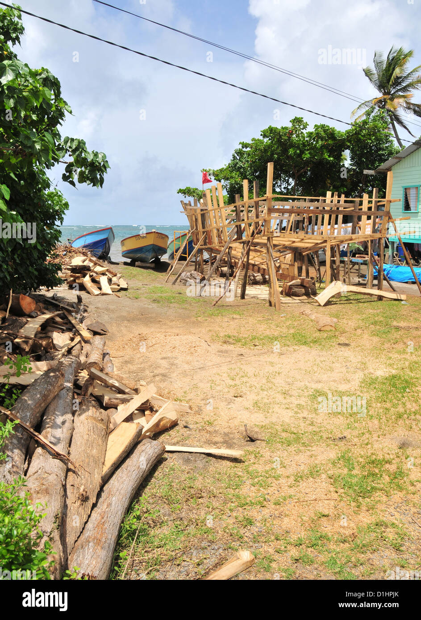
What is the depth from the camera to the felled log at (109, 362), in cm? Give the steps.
Edge pixels: (107, 349), (109, 372)
Physical size across the line of sight ≈ 42.3 cm
Apparent size = √((109 − 107)² + (372 − 349)²) = 23 px
Focal length ≈ 420 px
Distance from the camera = focal length × physical size / apparent size = 420 × 42.3 / 23 = 772.4 cm
